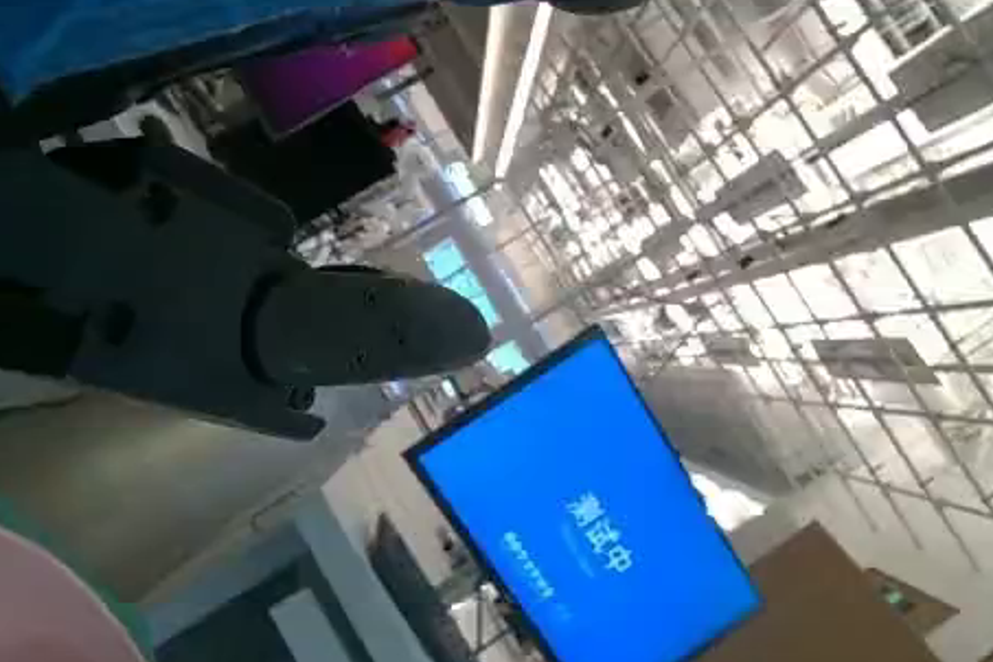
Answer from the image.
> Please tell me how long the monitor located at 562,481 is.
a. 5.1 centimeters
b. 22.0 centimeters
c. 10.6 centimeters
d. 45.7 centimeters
d.
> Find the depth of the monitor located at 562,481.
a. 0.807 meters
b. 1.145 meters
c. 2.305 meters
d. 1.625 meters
b.
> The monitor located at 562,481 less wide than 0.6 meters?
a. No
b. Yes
b.
